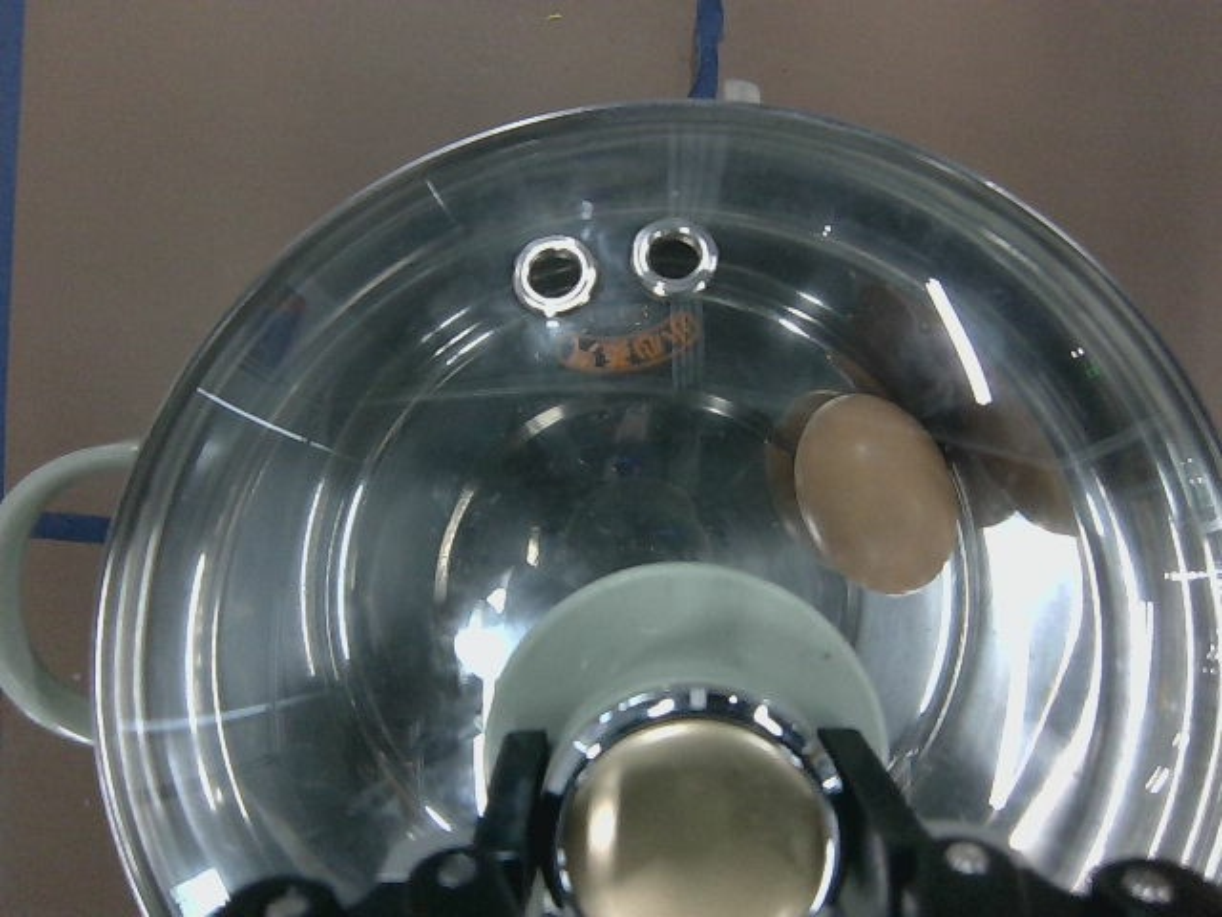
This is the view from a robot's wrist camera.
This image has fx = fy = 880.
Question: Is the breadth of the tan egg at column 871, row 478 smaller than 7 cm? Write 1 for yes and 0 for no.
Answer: 1

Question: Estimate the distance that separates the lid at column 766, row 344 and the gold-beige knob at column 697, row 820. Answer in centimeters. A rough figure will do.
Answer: It comes to 15 cm.

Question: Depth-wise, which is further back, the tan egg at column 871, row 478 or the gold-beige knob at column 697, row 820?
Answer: The tan egg is the more distant one.

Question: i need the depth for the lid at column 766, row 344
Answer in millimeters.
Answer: 254 mm from the camera.

